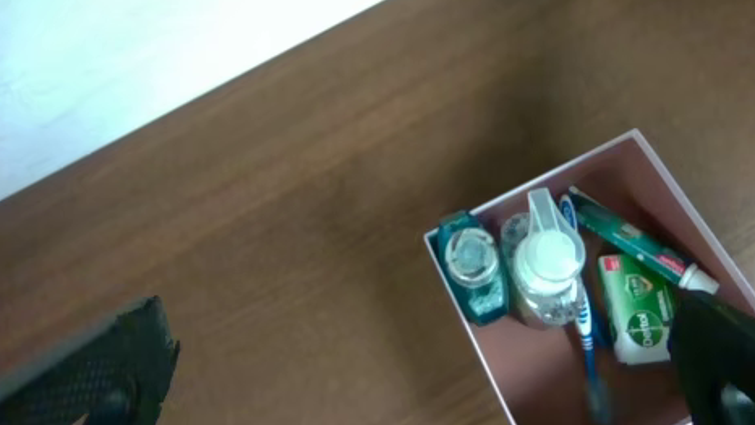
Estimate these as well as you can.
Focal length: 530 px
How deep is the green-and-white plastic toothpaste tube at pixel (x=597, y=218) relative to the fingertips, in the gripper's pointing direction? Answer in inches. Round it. 12 in
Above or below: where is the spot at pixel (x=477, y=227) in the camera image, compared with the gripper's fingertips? above
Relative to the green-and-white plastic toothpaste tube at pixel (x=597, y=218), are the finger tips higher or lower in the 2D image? lower
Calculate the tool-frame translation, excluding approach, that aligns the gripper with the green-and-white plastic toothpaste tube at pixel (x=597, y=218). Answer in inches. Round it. 6 in to the right, 8 in down
